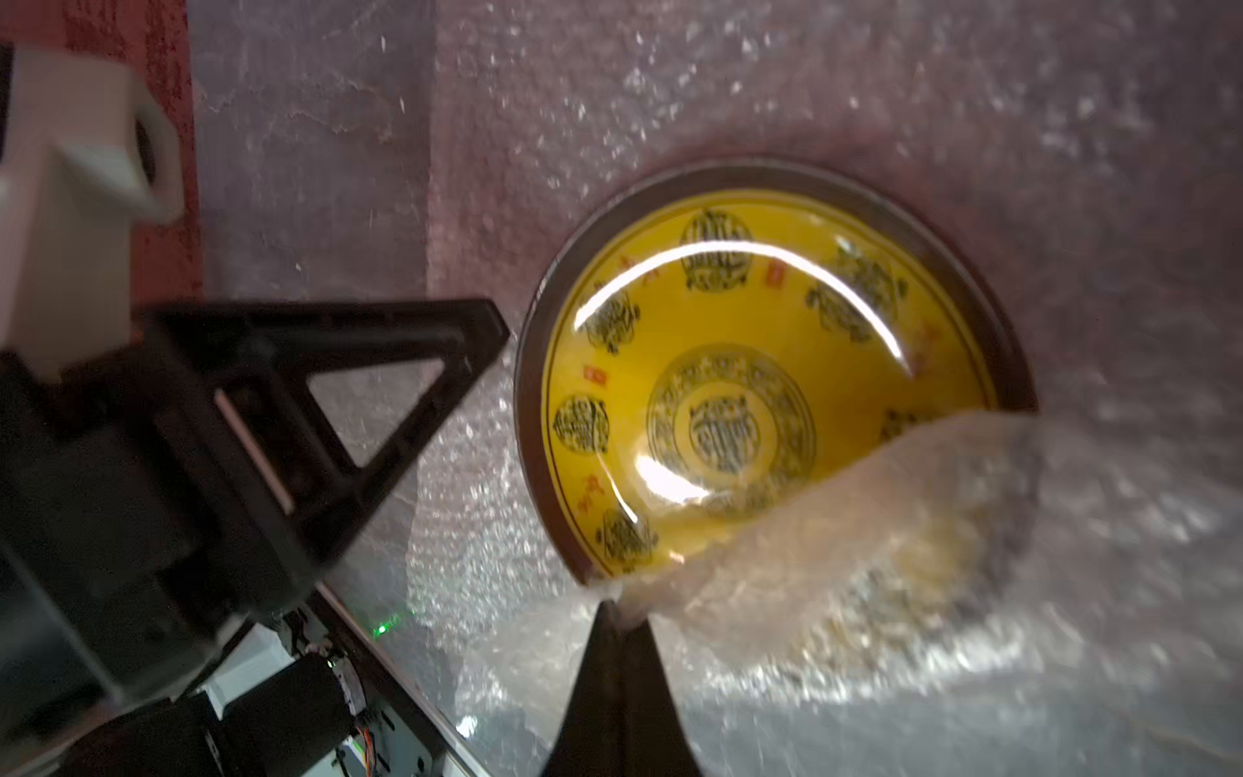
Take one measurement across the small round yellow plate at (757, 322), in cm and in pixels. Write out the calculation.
True size ≈ 15.2 cm
Opposite edges: (519, 434), (948, 249)
Size in pixels = sqrt((948 - 519)^2 + (434 - 249)^2) = 467 px
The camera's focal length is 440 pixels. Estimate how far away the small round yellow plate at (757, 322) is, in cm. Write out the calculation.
Distance from the camera = focal length * true size / size in pixels = 440 * 15.2 / 467 = 14.3 cm
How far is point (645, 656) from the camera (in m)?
0.076
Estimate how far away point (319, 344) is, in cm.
11.7
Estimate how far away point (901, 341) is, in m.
0.117
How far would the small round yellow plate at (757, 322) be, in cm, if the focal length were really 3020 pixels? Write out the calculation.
Distance from the camera = focal length * true size / size in pixels = 3020 * 15.2 / 467 = 98.3 cm
